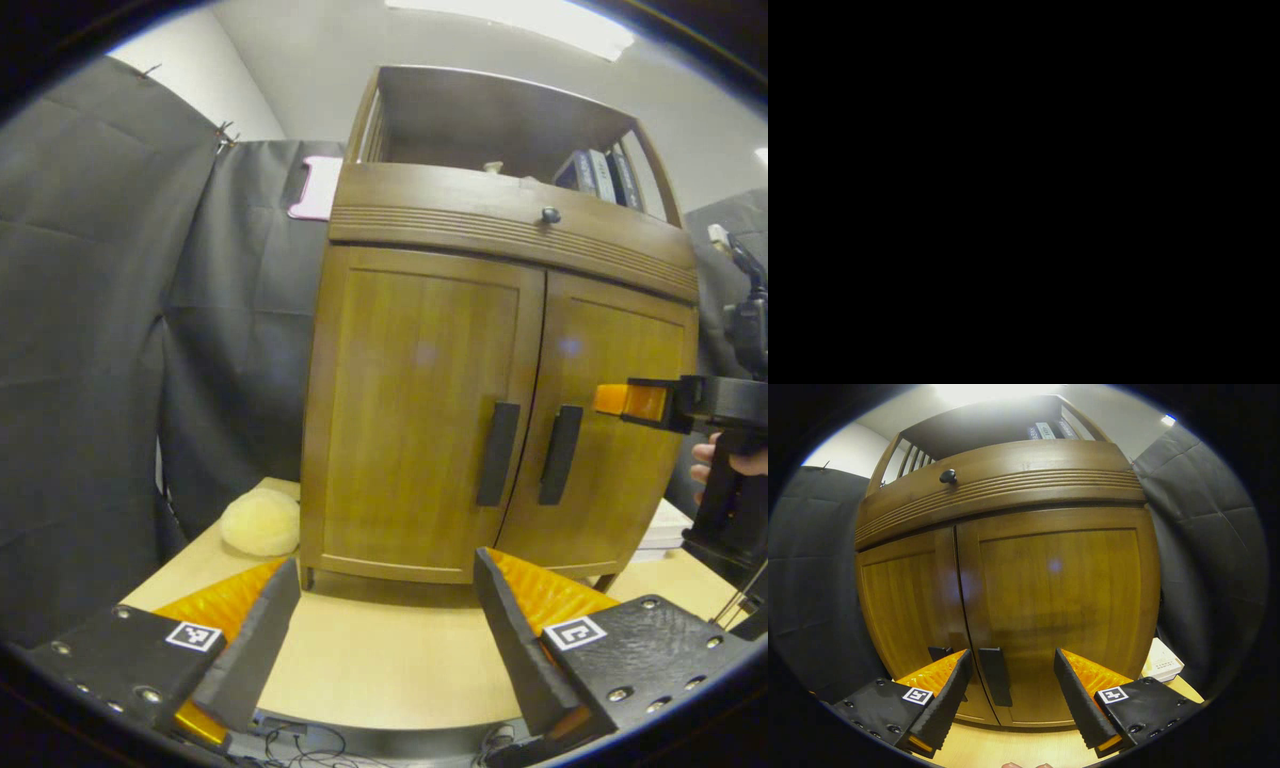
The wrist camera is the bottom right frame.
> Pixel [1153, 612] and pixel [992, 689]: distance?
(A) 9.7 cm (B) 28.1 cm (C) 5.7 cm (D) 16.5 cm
(B) 28.1 cm
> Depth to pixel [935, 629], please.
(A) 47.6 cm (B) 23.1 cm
(B) 23.1 cm
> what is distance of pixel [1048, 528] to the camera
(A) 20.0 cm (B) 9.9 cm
(A) 20.0 cm
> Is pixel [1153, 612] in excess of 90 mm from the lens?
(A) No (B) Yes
(B) Yes
